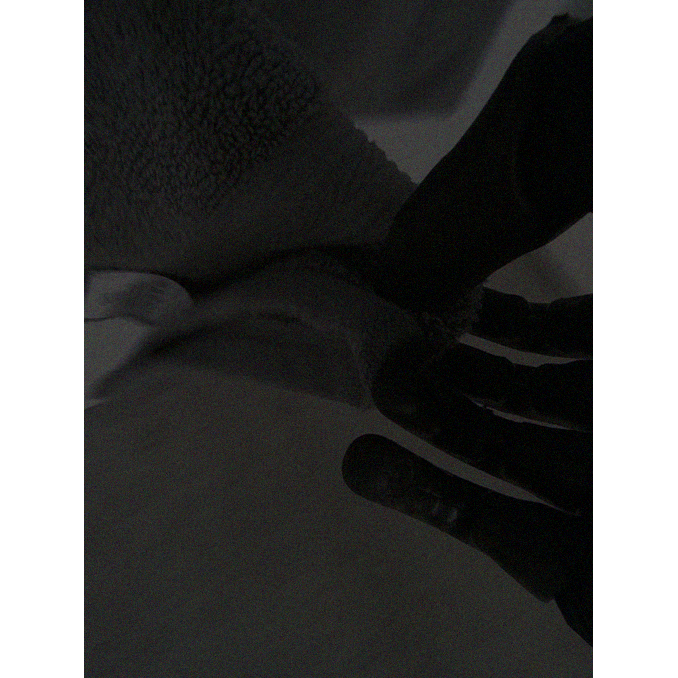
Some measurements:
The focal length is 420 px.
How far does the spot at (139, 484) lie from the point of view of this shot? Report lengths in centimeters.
51.3

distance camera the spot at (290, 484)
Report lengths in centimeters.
55.1

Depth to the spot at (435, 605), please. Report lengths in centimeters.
52.4

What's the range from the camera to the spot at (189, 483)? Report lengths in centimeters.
52.5

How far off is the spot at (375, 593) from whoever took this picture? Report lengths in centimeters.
51.5

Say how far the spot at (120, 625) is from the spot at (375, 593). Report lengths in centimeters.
29.1

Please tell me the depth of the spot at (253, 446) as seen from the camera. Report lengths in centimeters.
56.2

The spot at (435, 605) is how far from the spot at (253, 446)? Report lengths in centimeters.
30.9

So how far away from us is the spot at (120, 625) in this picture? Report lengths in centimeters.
45.0

